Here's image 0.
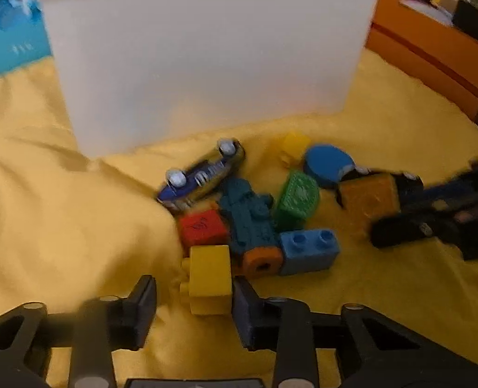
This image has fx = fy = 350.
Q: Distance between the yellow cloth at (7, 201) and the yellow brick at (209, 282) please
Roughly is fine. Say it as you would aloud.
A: fourteen centimetres
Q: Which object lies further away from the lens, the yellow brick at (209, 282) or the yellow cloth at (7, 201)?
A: the yellow cloth
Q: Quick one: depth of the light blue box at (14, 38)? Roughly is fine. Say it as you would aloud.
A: thirty centimetres
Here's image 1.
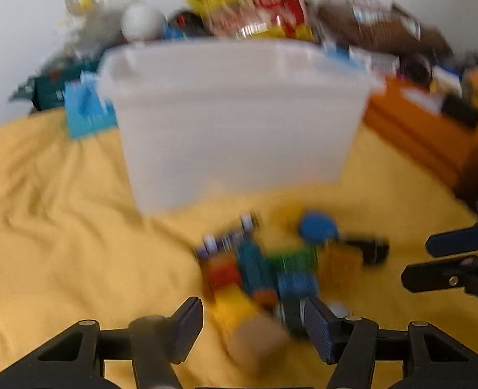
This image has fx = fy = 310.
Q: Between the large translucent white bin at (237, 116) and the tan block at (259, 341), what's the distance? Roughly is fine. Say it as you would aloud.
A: eighteen centimetres
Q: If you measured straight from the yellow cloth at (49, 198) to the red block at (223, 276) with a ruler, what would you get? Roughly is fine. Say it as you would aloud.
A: twenty-three centimetres
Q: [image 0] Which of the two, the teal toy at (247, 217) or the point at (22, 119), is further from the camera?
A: the point at (22, 119)
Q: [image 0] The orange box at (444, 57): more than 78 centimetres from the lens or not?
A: no
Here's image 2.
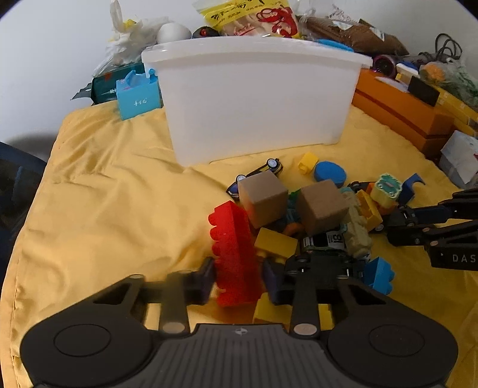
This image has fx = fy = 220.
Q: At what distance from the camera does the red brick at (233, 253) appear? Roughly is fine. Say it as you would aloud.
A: fourteen centimetres
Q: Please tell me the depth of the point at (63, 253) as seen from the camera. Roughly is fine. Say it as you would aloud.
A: sixteen centimetres
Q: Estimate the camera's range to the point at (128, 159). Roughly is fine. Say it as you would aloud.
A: twenty-five centimetres
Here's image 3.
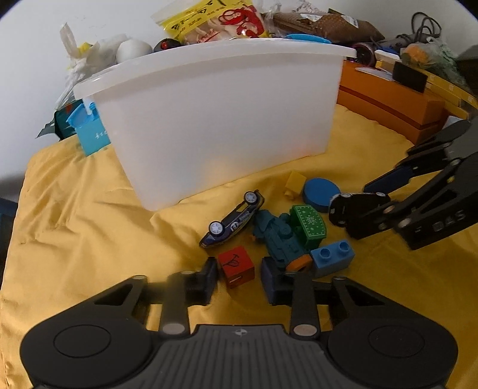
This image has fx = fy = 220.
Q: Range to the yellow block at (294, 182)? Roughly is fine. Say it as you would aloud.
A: twenty centimetres
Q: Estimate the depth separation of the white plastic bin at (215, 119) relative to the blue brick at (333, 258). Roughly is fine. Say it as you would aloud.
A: three centimetres
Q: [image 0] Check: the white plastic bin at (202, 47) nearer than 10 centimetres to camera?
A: no
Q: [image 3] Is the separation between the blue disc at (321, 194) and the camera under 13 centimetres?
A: no
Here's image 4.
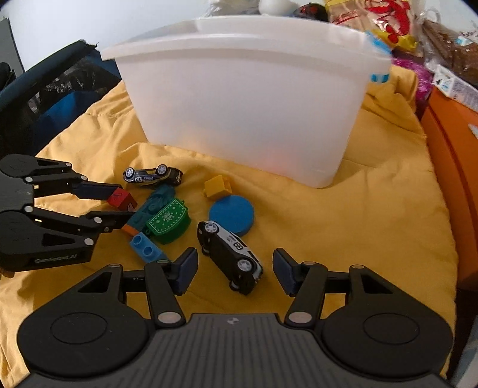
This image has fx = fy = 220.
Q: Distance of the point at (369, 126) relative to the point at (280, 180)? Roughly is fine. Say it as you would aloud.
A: eighteen centimetres
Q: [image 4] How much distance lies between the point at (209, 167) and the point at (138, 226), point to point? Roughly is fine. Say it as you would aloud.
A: nine centimetres
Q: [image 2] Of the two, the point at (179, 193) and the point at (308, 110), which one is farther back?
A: the point at (308, 110)
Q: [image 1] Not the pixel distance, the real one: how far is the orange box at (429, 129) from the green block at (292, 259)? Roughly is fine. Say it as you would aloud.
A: thirty-three centimetres
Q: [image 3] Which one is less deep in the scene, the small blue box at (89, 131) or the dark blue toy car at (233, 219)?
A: the dark blue toy car
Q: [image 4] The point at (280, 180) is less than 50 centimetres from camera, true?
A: yes
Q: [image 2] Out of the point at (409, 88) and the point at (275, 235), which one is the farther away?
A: the point at (409, 88)
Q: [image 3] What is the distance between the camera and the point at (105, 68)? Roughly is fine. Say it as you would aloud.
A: forty centimetres
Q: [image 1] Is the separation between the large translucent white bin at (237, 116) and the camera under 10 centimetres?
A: no
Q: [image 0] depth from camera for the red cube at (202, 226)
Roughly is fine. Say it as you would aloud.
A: eighteen centimetres
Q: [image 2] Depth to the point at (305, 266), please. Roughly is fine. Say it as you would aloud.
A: fifteen centimetres
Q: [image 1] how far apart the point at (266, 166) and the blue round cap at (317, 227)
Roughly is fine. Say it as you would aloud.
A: eight centimetres
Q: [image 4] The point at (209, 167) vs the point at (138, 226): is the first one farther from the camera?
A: yes
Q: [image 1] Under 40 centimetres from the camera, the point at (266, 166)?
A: yes
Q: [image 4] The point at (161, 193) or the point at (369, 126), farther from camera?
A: the point at (369, 126)
